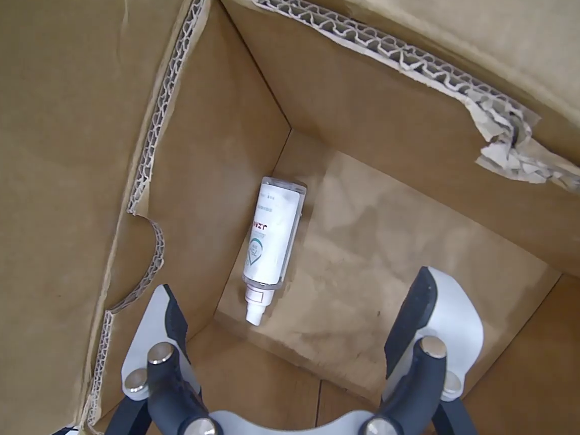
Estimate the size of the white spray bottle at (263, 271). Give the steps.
True size: about 13.9 cm
Endpoints: (251, 324), (285, 181)
Size in the image = sqrt((285 - 251)^2 + (324 - 181)^2) = 147 px
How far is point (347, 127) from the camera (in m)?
0.15
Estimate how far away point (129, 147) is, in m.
0.10
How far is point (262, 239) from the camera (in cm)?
20.8
